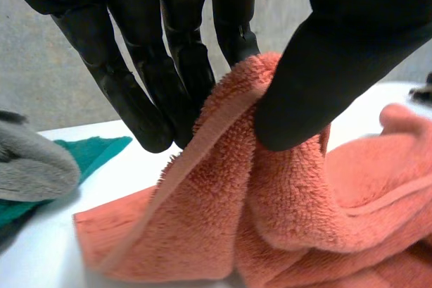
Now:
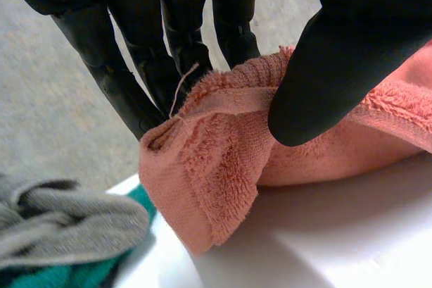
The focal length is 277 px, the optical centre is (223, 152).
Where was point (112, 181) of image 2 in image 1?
[65, 122]
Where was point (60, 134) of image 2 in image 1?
[28, 57]
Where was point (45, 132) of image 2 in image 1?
[12, 49]
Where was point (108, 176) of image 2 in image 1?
[63, 116]
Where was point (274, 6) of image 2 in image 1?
[278, 25]
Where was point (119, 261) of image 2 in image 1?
[38, 206]
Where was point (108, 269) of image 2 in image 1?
[25, 210]
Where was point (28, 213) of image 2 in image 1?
out of view
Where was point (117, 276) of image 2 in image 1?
[31, 218]
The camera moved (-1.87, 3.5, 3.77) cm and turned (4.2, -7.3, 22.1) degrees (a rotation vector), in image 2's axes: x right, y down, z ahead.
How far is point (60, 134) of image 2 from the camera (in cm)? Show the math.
In image 1: (28, 57)
Lens distortion: small
Without the rotation = (28, 57) rotated by (-4.2, 7.3, -22.1) degrees = (63, 151)
Disparity in y = 151 - 134 = 17 px
Pixels from centre = 151 - 152 = -1 px
Depth = (focal length · move down - pixels from centre · move ahead) / disparity = (277 · 3.5 - (-1) · 3.77) / 17 = (969.5 - (-3.77)) / 17 = 973.27 / 17 = 57.3 cm
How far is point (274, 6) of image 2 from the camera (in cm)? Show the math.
In image 1: (278, 25)
Lens distortion: small
Without the rotation = (278, 25) rotated by (-4.2, 7.3, -22.1) degrees = (264, 28)
Disparity in y = 28 - 6 = 22 px
Pixels from centre = 28 - 152 = -124 px
Depth = (focal length · move down - pixels from centre · move ahead) / disparity = (277 · 3.5 - (-124) · 3.77) / 22 = (969.5 - (-467.48)) / 22 = 1436.98 / 22 = 65.3 cm
